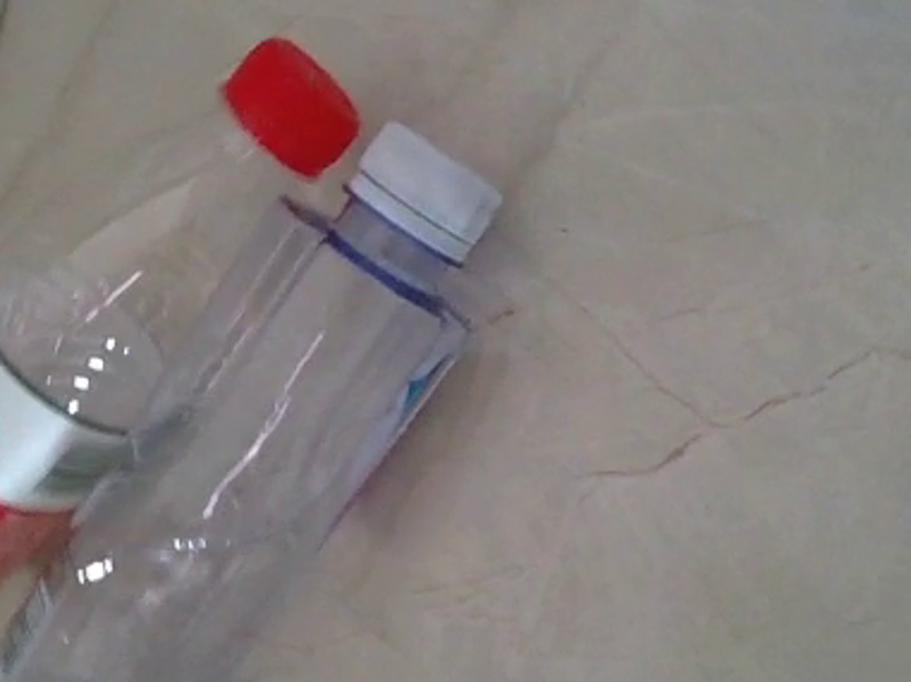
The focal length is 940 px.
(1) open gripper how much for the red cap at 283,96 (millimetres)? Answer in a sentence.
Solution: The physical width of the red cap at 283,96 comes out to 31 millimetres.
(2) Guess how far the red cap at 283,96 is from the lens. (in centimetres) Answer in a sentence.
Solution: The red cap at 283,96 lies at roughly 22 centimetres from the camera.
